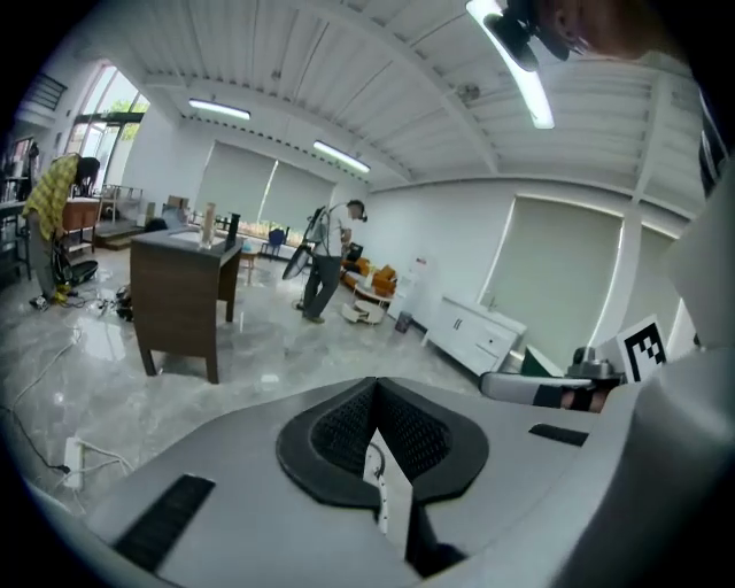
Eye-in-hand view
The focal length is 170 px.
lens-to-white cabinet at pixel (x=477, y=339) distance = 5.8 ft.
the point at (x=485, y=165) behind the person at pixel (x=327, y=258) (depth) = 1.2 ft.
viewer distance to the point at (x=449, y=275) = 9.0 ft.
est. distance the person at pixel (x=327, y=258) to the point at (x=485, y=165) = 9.2 ft.
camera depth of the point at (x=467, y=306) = 6.2 ft.
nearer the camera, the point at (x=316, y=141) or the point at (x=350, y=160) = The point at (x=316, y=141).
